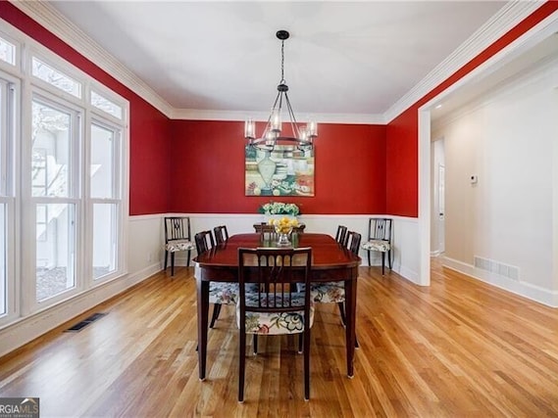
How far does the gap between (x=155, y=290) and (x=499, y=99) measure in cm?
529

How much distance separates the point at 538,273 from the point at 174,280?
4.67 m

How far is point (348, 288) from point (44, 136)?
2946mm

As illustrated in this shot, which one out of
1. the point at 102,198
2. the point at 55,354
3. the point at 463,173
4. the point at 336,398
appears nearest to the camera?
the point at 336,398

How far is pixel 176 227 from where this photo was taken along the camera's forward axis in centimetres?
532

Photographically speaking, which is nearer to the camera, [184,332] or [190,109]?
[184,332]

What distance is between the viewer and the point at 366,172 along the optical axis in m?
5.56

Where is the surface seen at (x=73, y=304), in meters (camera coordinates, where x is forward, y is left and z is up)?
(3.02, 2.00, -0.94)

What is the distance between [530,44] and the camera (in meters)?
2.37

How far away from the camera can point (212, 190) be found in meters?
5.57

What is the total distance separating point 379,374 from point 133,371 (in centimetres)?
164

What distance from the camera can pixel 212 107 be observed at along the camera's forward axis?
17.3 ft

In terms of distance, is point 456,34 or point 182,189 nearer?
point 456,34

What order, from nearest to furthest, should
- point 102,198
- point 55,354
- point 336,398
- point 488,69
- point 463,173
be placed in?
point 336,398, point 55,354, point 488,69, point 102,198, point 463,173

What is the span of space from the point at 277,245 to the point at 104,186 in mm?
2387

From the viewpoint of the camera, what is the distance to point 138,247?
4413 mm

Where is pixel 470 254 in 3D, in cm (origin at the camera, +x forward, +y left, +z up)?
(457, -300, -71)

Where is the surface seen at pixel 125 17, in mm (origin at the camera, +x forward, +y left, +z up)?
(2700, 1344, 1686)

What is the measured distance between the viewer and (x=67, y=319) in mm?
2935

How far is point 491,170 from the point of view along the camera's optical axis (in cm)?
413

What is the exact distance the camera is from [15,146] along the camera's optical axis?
2.42 meters

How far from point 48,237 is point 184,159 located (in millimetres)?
2974

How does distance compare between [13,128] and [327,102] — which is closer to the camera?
[13,128]
